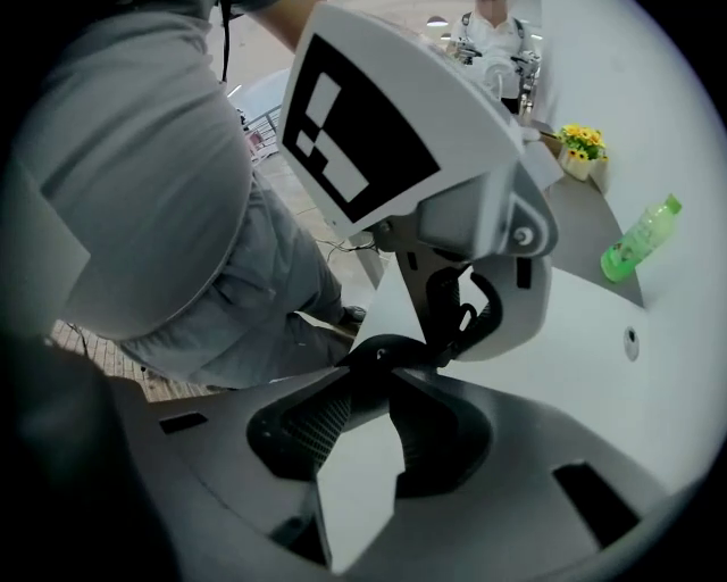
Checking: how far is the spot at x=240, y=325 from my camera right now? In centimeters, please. It's 23.2 cm away.
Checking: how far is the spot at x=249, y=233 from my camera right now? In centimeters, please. It's 21.8 cm away.
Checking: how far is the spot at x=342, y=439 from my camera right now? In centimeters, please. It's 19.1 cm away.
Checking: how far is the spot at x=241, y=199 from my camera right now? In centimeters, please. It's 18.3 cm away.
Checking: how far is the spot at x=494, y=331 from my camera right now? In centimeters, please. It's 11.0 cm away.
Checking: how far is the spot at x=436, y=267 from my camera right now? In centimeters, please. It's 11.9 cm away.
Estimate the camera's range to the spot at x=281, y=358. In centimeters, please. 34.4 cm or so.
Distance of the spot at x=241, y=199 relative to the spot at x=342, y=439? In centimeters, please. Straight line: 35.4 cm.
